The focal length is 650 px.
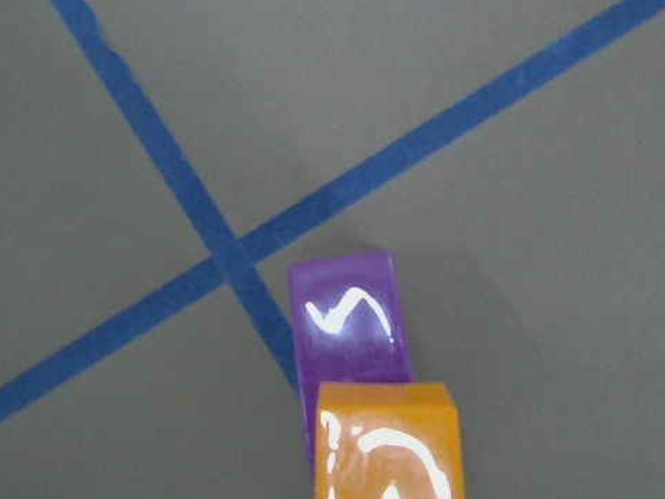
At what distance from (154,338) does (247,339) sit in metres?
0.03

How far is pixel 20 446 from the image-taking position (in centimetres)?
21.6

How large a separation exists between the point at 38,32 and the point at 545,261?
182 millimetres

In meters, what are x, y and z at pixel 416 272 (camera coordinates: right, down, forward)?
(0.027, 0.007, 0.208)

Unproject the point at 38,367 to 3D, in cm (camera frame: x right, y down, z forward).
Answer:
(-9.6, 3.9, 21.5)

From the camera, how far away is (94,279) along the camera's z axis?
213 mm

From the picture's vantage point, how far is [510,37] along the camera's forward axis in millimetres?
204

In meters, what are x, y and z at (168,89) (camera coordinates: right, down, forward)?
(-0.054, -0.053, 0.210)

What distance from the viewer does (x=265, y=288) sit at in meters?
0.21

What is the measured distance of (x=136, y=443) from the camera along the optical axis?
21.4 cm

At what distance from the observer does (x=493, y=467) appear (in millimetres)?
209

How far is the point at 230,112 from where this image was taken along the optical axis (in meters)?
0.21

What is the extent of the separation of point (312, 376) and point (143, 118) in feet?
0.33

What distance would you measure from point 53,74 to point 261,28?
0.07 m

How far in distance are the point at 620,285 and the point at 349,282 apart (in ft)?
0.29

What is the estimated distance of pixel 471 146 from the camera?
206 millimetres

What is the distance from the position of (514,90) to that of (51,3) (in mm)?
155

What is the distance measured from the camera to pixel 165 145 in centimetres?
21.1
